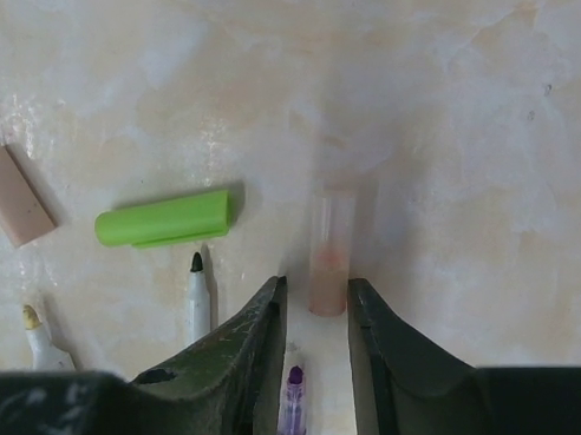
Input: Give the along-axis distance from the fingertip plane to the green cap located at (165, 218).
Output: 0.9cm
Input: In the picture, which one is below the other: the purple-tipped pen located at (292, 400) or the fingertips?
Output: the purple-tipped pen located at (292, 400)
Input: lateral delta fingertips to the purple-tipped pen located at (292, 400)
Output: 0.9cm to the left
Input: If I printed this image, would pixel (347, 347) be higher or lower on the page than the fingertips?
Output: lower
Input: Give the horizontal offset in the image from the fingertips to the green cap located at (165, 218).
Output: 4.5cm to the left
